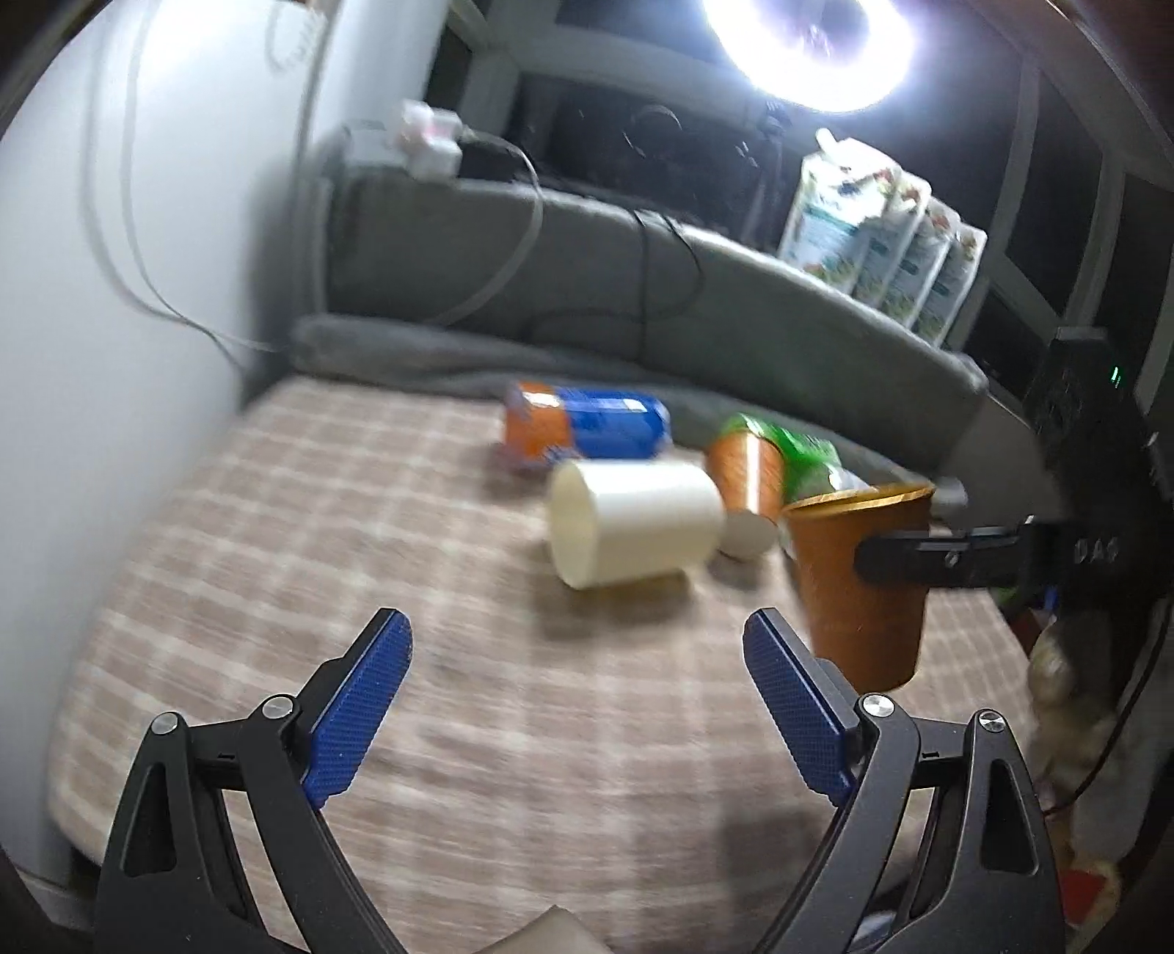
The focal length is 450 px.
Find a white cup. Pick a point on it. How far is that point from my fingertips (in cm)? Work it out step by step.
Where the fingertips would meet: at (577, 606), depth ≈ 13.1 cm
White cup: at (621, 521), depth ≈ 23.6 cm
Ahead = object depth - fingertip depth = 23.6 - 13.1 = 10.5 cm
Right of the fingertips ≈ 2.3 cm
Down from the fingertips ≈ -1.7 cm
Straight-line distance = √(ahead² + right² + down²) = √(10.5² + 2.3² + (-1.7)²) = 10.9 cm
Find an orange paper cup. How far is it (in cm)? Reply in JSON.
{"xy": [862, 627], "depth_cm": 14.7}
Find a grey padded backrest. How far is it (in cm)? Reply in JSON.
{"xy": [764, 336], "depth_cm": 41.2}
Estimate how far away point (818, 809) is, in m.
0.175
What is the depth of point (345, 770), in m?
0.066
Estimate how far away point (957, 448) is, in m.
0.476
